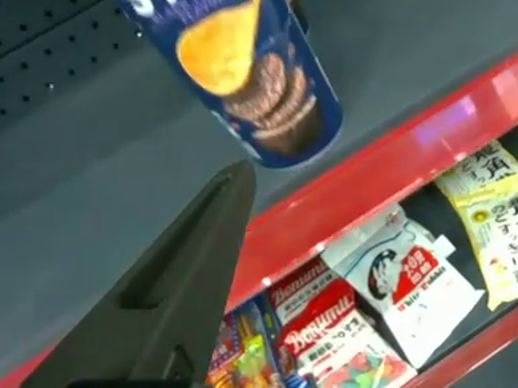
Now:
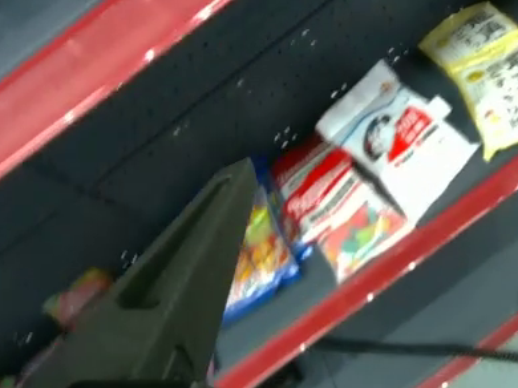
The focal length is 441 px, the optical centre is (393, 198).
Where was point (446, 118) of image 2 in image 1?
[450, 257]
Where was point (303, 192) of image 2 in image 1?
[303, 325]
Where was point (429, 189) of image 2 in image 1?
[433, 335]
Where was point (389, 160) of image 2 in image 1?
[394, 301]
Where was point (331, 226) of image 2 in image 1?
[331, 367]
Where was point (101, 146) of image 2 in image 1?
hidden
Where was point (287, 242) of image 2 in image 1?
[283, 377]
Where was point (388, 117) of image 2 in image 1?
[394, 253]
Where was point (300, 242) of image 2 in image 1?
[297, 379]
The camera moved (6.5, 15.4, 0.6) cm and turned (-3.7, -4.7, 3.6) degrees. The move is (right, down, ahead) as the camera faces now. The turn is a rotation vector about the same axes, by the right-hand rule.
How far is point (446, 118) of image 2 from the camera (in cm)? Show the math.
In image 1: (450, 257)
Lens distortion: small
With the camera's turn undone = (450, 257) rotated by (3.7, 4.7, -3.6) degrees = (490, 224)
Disparity in y = 224 - 118 = 106 px
Pixels from centre = 224 - 198 = 26 px
Depth = (focal length * move down - pixels from centre * move ahead) / disparity = (441 * 15.4 - 26 * 0.6) / 106 = (6791.4 - 15.6) / 106 = 6775.8 / 106 = 63.9 cm
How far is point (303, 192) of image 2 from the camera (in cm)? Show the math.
In image 1: (303, 325)
Lens distortion: small
With the camera's turn undone = (303, 325) rotated by (3.7, 4.7, -3.6) degrees = (348, 297)
Disparity in y = 297 - 192 = 105 px
Pixels from centre = 297 - 198 = 99 px
Depth = (focal length * move down - pixels from centre * move ahead) / disparity = (441 * 15.4 - 99 * 0.6) / 105 = (6791.4 - 59.4) / 105 = 6732 / 105 = 64.1 cm
